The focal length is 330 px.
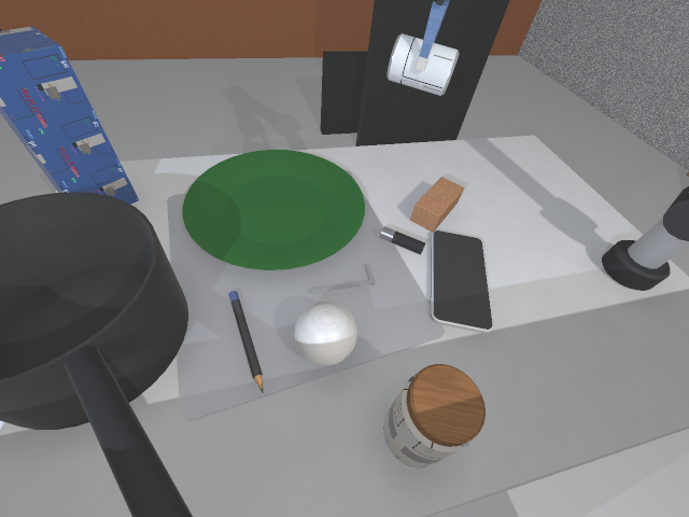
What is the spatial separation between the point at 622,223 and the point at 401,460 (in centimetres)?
56.0

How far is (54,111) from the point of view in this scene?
36.5 centimetres

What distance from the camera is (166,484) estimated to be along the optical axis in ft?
0.586

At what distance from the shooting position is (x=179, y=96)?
2406 millimetres

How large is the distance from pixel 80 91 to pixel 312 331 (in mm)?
376

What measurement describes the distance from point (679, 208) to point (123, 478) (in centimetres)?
58.9

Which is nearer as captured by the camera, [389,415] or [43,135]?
[389,415]

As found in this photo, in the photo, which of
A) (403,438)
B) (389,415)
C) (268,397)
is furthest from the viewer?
(268,397)

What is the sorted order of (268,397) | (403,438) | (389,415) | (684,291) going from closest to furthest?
(403,438) < (389,415) < (268,397) < (684,291)

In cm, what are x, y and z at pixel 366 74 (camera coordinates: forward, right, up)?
(182.0, 12.2, 101.2)

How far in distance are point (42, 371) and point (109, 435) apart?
0.274 feet

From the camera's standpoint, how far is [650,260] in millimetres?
447

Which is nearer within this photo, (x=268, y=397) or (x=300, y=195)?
(x=268, y=397)

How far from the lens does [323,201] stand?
1.733ft

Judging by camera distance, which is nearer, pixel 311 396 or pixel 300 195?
pixel 311 396

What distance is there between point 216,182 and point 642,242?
622 millimetres

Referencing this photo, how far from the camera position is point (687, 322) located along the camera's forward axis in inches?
17.58

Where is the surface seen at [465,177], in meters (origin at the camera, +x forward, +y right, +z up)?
(0.614, 0.225, 0.151)

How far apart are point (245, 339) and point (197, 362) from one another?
54mm

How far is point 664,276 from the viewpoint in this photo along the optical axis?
1.481 ft

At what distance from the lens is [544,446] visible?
13.08 inches

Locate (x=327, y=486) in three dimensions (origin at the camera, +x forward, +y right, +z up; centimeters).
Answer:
(29.5, -1.5, -20.4)

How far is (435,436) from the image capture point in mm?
233
